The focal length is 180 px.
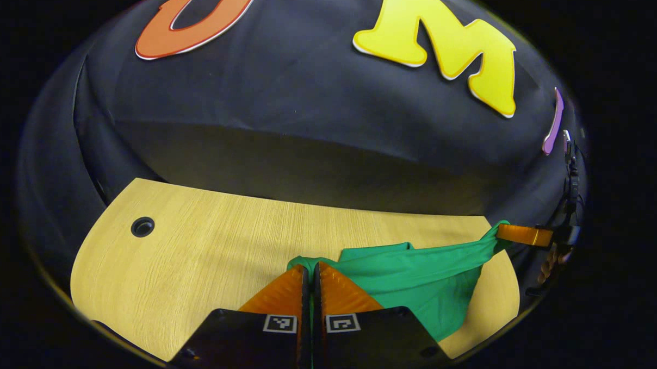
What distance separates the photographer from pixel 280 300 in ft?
0.246

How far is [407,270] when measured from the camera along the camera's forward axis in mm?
218

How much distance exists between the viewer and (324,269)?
12.9cm

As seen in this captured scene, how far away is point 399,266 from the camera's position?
217 millimetres

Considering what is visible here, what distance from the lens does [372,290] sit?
0.657 ft

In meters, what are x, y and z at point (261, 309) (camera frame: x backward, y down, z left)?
(-0.063, 0.073, 0.034)

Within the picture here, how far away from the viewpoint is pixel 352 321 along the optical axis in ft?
0.176

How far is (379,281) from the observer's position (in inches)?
8.16

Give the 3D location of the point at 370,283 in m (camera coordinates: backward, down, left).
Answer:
(-0.204, 0.158, -0.061)

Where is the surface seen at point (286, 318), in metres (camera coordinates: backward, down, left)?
(-0.054, 0.067, 0.018)

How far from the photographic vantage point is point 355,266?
20.6 cm

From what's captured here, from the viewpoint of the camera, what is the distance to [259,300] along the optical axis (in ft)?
0.236
